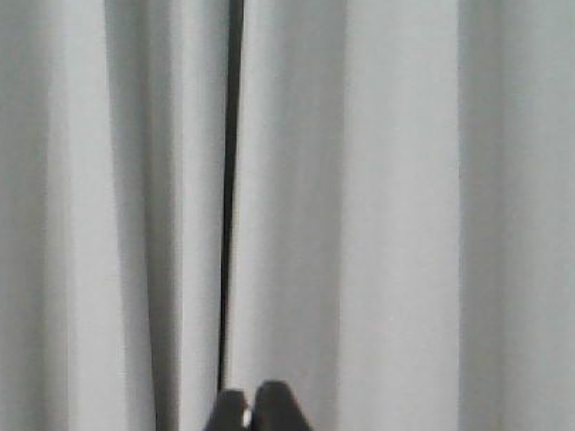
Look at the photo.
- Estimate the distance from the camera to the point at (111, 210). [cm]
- 64.3 centimetres
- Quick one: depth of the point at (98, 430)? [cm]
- 66.6 centimetres
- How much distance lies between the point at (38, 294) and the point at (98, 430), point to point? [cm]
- 14.8 centimetres
